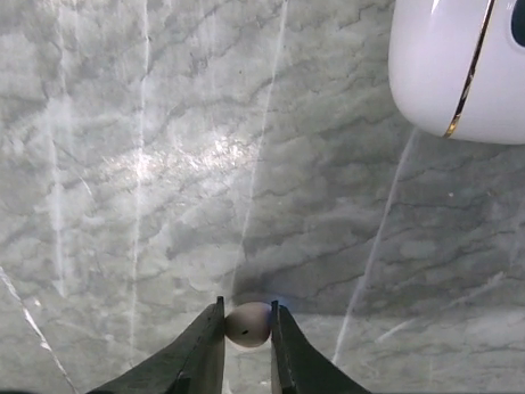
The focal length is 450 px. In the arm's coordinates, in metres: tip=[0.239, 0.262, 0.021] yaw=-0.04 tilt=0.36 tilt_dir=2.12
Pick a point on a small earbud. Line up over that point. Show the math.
Small earbud: at (249, 321)
Going straight down, the gripper lands at: (247, 313)
Gap right in the image: about 0.002 m
Gap up in the image: about -0.002 m
Image right, in the arm's axes = (cos(yaw), sin(yaw)) = (cos(-0.04), sin(-0.04)) = (0.999, -0.040)
Image up, in the arm's axes = (-sin(yaw), cos(yaw)) = (0.040, 0.999)
Move = gap right * image right + gap up * image up = 0.002 * (0.999, -0.040) + (-0.002) * (0.040, 0.999) = (0.002, -0.002) m
New position = tip + move = (0.239, 0.262) + (0.002, -0.002) = (0.241, 0.260) m
Length of the move = sqrt(0.002^2 + (-0.002)^2) = 0.003 m
Lined up before the move (within 0.02 m)? 0.003 < 0.02, so yes
